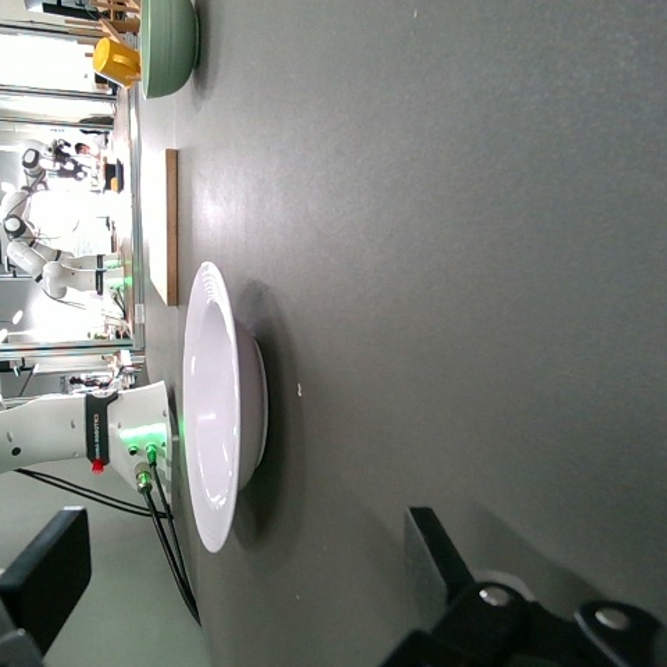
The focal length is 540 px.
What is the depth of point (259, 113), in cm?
38.2
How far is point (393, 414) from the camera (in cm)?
21.8
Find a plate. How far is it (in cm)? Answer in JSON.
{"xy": [217, 409], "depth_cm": 47.9}
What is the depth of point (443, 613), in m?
0.103
